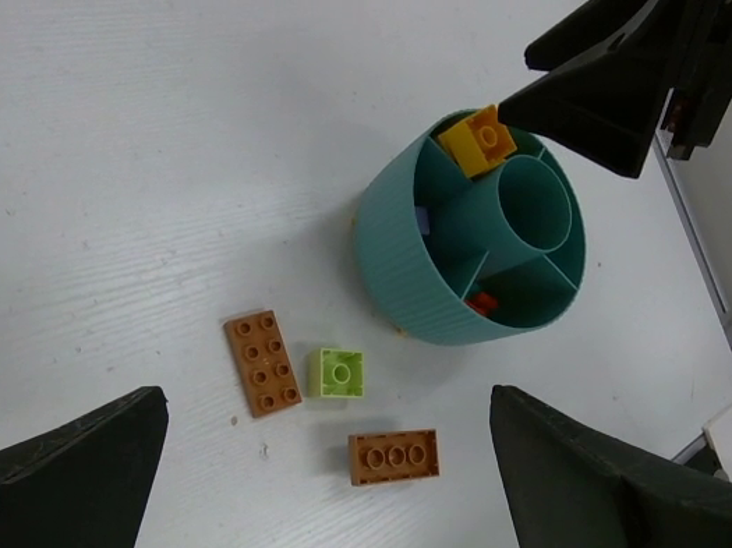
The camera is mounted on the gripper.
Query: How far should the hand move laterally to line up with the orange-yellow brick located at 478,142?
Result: 8.7 cm to the right or so.
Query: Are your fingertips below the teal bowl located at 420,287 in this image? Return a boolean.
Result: True.
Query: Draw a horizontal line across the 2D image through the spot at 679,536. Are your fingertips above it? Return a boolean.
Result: True.
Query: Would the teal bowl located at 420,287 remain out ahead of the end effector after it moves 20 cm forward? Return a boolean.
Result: false
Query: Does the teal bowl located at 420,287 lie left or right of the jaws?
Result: From what I can see, right.
